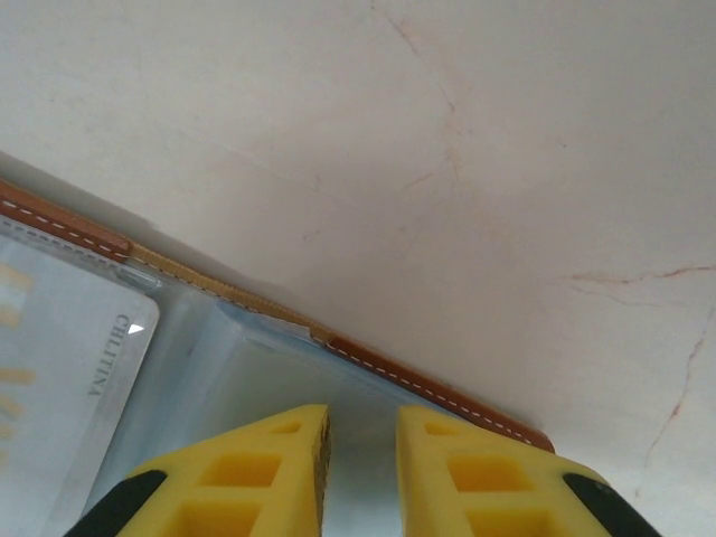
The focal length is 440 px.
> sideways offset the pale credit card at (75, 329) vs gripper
5.8cm left
